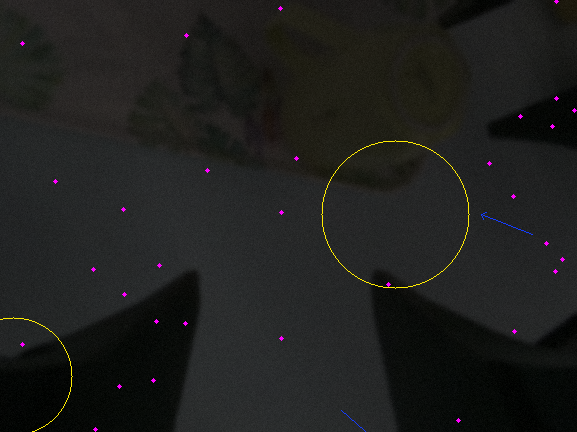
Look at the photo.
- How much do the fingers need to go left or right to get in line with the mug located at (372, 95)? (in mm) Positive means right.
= 43
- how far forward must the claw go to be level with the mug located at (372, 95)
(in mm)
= 87
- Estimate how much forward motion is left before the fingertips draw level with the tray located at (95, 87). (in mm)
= 142
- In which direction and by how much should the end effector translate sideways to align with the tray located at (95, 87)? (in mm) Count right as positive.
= -121
